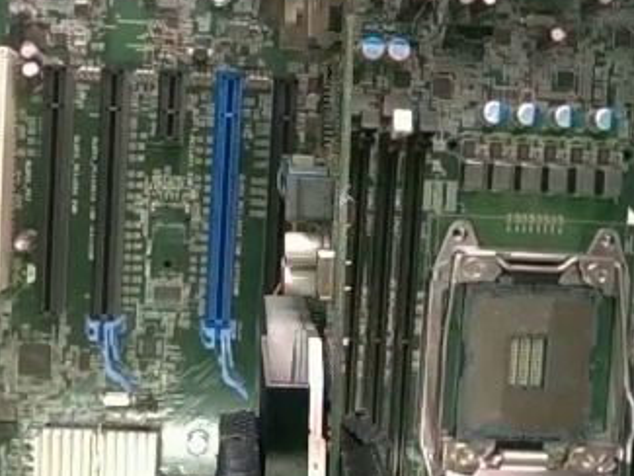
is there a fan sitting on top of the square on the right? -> no, it's uncovered
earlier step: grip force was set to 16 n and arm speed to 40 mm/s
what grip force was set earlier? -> 16 n
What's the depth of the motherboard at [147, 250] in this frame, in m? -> about 0.278 m
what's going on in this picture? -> it's a close view of the inside of a computer, with green circuitry covered in small electronic parts.
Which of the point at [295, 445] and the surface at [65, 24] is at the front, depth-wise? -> the point at [295, 445]
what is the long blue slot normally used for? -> plugging in an expansion card
